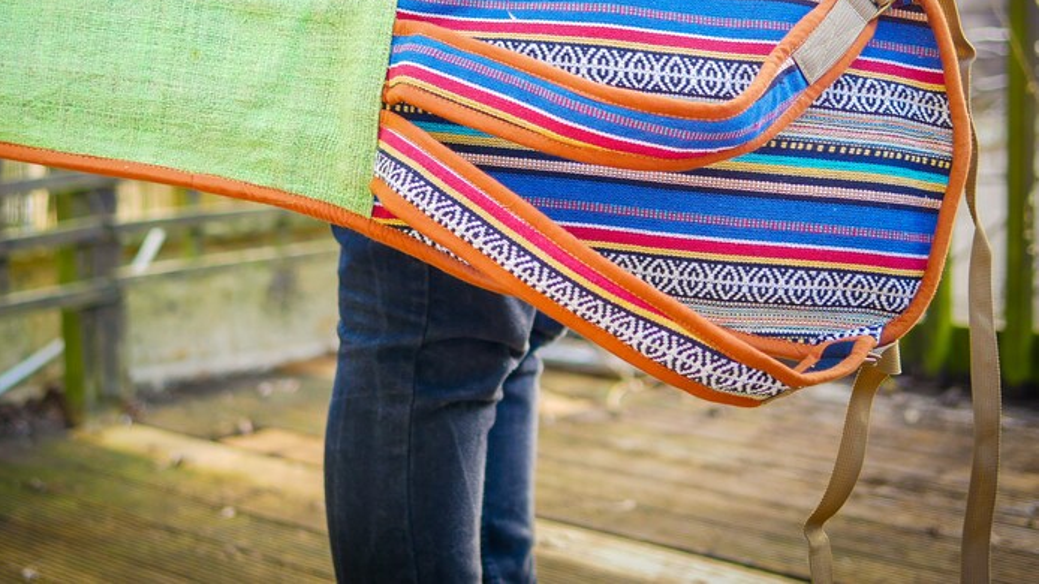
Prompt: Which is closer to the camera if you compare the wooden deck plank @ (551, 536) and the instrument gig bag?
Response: instrument gig bag

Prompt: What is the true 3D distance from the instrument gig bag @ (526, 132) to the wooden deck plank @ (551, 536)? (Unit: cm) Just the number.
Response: 67.9

